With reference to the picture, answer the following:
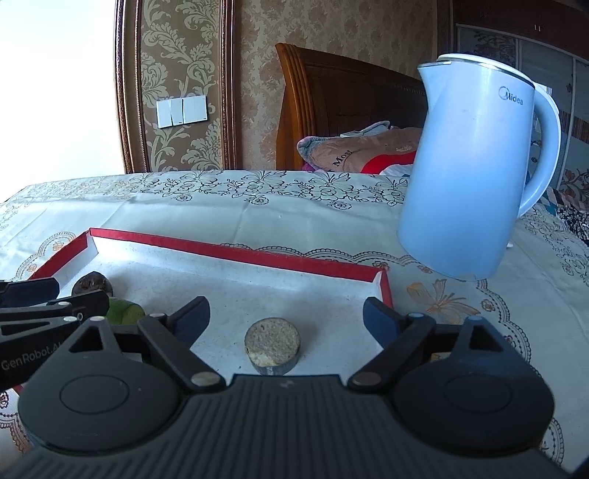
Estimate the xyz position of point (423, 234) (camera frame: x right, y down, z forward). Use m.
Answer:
(0.153, 0.002, 0.278)

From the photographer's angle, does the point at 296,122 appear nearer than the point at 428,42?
Yes

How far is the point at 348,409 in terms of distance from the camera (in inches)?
1.82

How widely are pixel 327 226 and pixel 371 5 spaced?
5.572 ft

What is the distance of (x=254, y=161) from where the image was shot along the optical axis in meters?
1.14

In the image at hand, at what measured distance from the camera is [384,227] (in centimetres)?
34.7

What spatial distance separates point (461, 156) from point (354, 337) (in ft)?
0.65

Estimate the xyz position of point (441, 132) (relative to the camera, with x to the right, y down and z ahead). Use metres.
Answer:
(0.159, -0.103, 0.235)

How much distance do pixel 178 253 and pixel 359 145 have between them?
952mm

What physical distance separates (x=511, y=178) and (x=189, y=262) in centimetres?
33.8

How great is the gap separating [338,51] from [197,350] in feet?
4.86

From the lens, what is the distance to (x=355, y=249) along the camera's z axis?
0.30 meters

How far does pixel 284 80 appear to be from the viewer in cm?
106.6

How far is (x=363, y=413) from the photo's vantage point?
4.5 cm

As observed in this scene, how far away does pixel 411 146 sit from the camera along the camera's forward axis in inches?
48.12

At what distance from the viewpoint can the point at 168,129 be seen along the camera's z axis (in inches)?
31.39

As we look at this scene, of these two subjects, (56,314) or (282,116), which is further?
(282,116)

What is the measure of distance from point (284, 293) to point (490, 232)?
228mm

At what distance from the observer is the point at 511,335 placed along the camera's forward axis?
17.9cm

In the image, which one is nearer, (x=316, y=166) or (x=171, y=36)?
(x=171, y=36)

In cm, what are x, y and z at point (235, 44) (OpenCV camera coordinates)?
(-18.4, -69.0, 82.5)

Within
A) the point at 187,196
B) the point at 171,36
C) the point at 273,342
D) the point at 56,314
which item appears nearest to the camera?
the point at 56,314

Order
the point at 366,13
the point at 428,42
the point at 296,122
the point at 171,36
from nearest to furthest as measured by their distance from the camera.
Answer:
the point at 171,36, the point at 296,122, the point at 366,13, the point at 428,42
